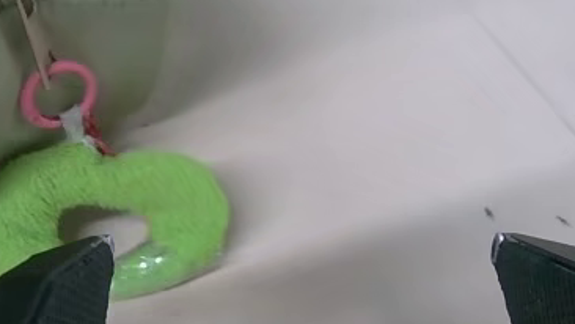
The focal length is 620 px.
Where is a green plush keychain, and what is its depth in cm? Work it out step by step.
Pixel: (167, 189)
Opposite edges: (14, 160), (221, 246)
Size in pixels = √((221 - 14)² + (246 - 160)²) = 224 px
Real size ≈ 7.1 cm
Depth = focal length × real size / size in pixels = 620 × 7.1 / 224 = 19.7 cm
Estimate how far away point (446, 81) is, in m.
0.253
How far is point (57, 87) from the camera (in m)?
0.182
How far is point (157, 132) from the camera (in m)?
0.217
